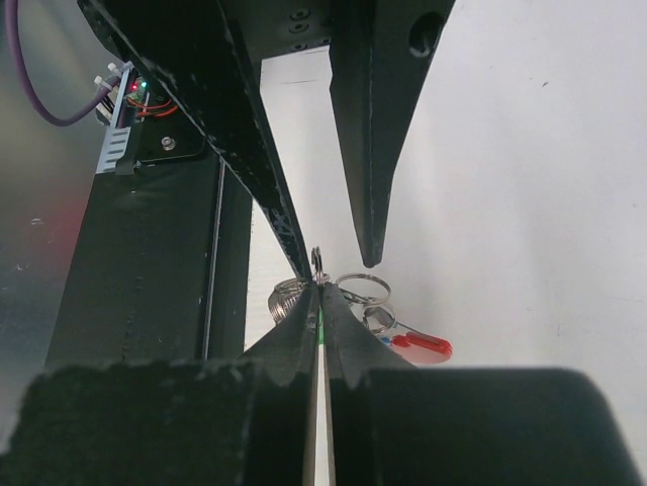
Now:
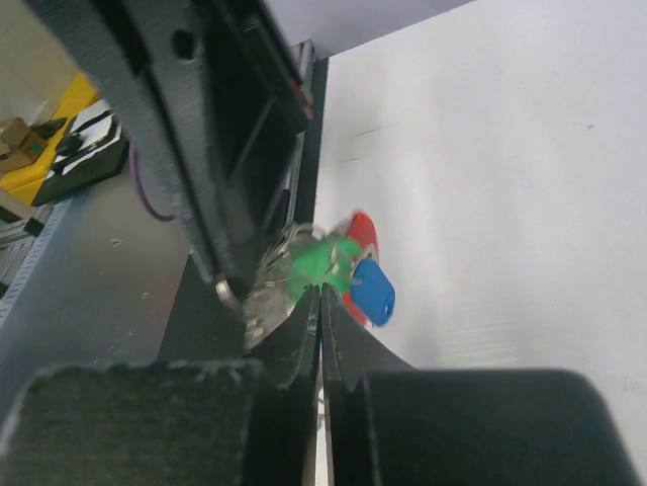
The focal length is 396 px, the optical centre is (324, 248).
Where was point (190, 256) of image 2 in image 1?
[98, 175]
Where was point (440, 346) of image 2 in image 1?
[396, 293]
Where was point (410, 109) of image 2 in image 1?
hidden
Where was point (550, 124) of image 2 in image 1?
[508, 74]
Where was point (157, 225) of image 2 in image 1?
[44, 132]
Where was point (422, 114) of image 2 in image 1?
hidden
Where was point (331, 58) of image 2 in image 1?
out of view
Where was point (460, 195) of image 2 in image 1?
[418, 138]
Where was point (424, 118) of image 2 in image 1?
hidden
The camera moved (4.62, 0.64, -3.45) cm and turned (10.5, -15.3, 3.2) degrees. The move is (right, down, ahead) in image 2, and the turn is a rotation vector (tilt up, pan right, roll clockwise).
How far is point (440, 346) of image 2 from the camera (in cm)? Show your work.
Match in image 1: (396, 293)
Lens distortion: small
Without the rotation = (396, 293) rotated by (-10.5, 15.3, -3.2) degrees = (525, 369)
Disparity in x = 525 − 440 = 85 px
Pixels from centre = 525 − 324 = 201 px
Depth = (focal length × move right − pixels from centre × move ahead) / disparity = (396 × 4.62 − 201 × (-3.45)) / 85 = (1829.52 − (-693.45)) / 85 = 2522.97 / 85 = 29.7 cm
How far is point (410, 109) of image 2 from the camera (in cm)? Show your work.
Match in image 1: hidden, so can't triangulate
Depth ≈ 46.3 cm
